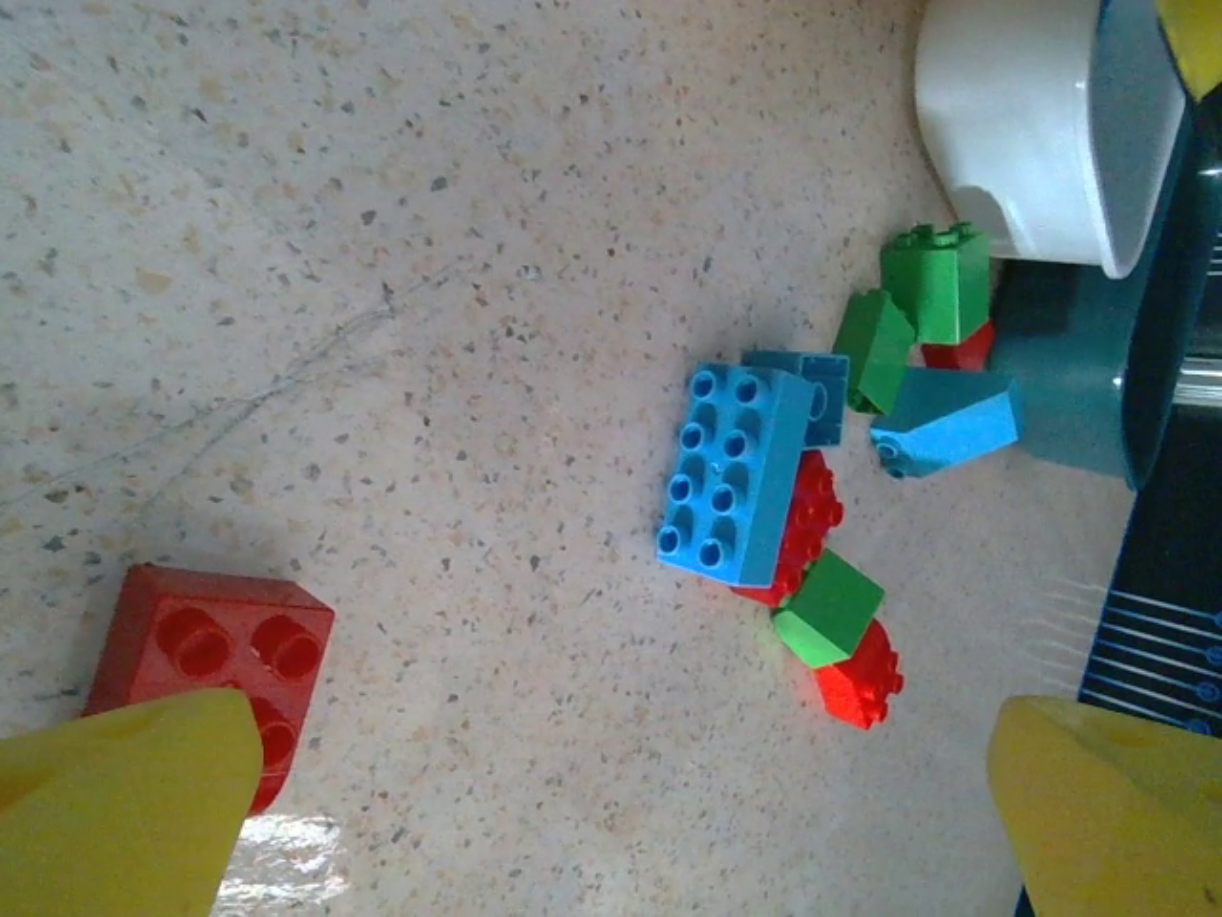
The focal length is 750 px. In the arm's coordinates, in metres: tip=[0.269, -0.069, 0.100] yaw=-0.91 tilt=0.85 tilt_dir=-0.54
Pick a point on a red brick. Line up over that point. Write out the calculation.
Red brick: pixel (201, 654)
Spot straight below the gripper: (309, 561)
Gap right in the image ≈ -0.028 m
Gap up in the image ≈ -0.005 m
Image right, in the arm's axes = (cos(yaw), sin(yaw)) = (cos(-0.91), sin(-0.91)) = (0.614, -0.790)
Image up, in the arm's axes = (-sin(yaw), cos(yaw)) = (0.790, 0.614)
Move = gap right × image right + gap up × image up = -0.028 × (0.614, -0.790) + (-0.005) × (0.790, 0.614) = (-0.021, 0.019) m
New position = tip + move = (0.269, -0.069) + (-0.021, 0.019) = (0.248, -0.050) m
Distance to move = √((-0.021)² + 0.019²) = 0.028 m
Lined up before the move (within 0.02 m)? 0.028 ≥ 0.02, so no
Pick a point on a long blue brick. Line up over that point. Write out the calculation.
Long blue brick: pixel (737, 474)
Spot straight below the gripper: (309, 561)
Gap right in the image ≈ 0.116 m
Gap up in the image ≈ 0.004 m
Image right, in the arm's axes = (cos(yaw), sin(yaw)) = (cos(-0.91), sin(-0.91)) = (0.614, -0.790)
Image up, in the arm's axes = (-sin(yaw), cos(yaw)) = (0.790, 0.614)
Move = gap right × image right + gap up × image up = 0.116 × (0.614, -0.790) + 0.004 × (0.790, 0.614) = (0.074, -0.089) m
New position = tip + move = (0.269, -0.069) + (0.074, -0.089) = (0.343, -0.158) m
Distance to move = √(0.074² + (-0.089)²) = 0.116 m
Lined up before the move (within 0.02 m)? 0.116 ≥ 0.02, so no
